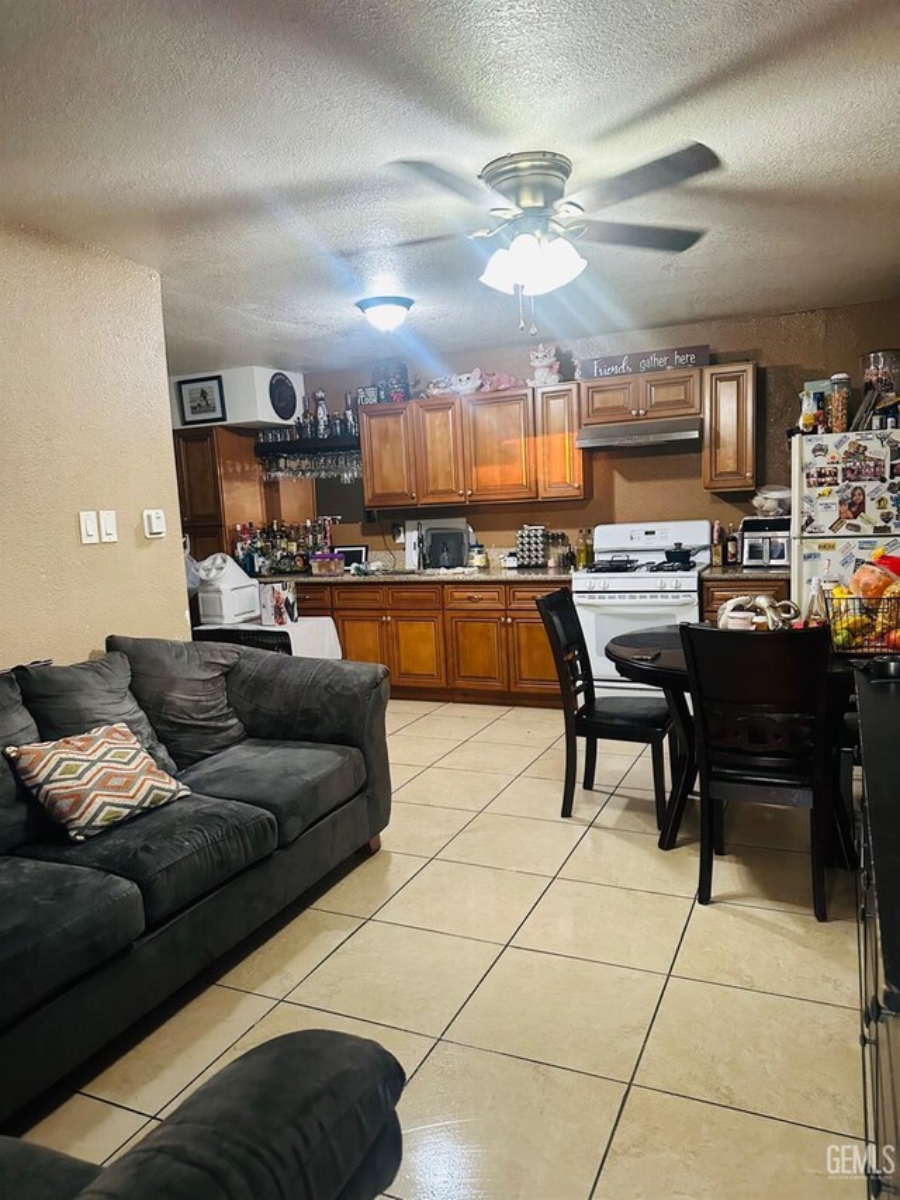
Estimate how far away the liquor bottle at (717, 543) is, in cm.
528.9
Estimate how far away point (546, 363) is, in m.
5.43
